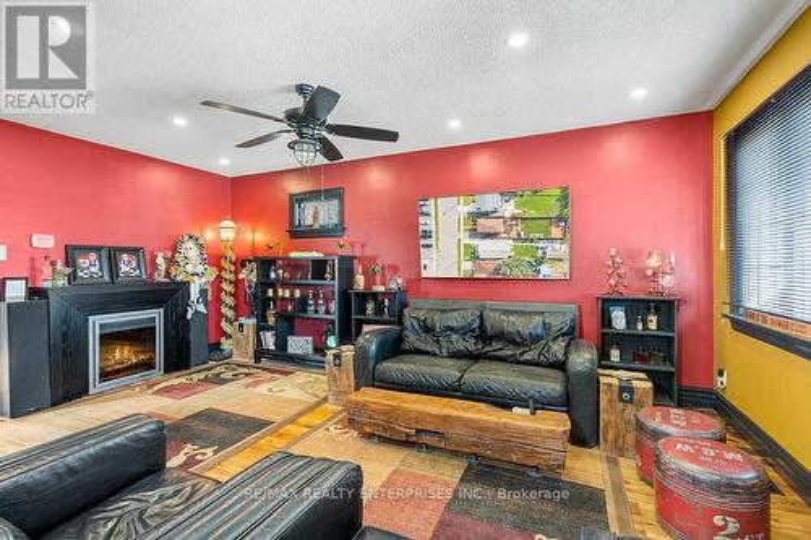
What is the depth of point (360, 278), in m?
4.729
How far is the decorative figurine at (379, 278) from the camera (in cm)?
476.6
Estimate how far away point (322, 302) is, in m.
5.088
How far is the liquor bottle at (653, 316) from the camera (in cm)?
342.4
